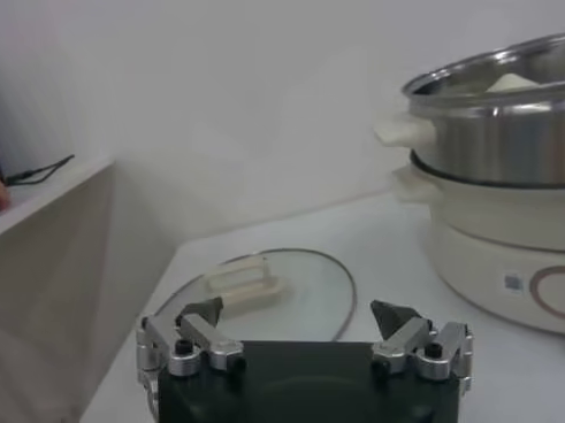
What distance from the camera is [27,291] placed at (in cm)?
83.1

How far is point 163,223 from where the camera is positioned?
75.6 cm

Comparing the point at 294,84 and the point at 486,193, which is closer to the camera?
the point at 486,193

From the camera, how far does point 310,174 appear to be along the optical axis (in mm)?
702

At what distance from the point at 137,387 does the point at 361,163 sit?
19.59 inches

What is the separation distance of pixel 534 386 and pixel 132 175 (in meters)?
0.679

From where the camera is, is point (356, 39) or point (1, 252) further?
point (1, 252)

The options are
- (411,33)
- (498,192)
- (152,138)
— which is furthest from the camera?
(152,138)

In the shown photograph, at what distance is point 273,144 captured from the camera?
0.686 metres

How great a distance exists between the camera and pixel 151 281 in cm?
80.5

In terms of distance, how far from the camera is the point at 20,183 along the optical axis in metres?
0.640

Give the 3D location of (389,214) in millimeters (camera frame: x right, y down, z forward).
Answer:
(176, 5, 622)

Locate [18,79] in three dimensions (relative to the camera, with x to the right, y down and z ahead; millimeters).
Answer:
(-468, -234, 668)

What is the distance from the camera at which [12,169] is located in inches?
28.72

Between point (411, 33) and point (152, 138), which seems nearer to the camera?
point (411, 33)

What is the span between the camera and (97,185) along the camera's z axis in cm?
73.3

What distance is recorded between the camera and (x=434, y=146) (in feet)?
1.106

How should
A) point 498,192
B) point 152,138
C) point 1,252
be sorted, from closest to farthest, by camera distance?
1. point 498,192
2. point 152,138
3. point 1,252

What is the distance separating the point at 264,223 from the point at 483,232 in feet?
1.492

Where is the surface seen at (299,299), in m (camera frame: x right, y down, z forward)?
(0.022, 0.111, 0.479)

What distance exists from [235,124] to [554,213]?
1.692 ft

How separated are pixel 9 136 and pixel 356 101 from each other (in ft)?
2.111

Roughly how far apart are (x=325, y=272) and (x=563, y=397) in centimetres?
28.7
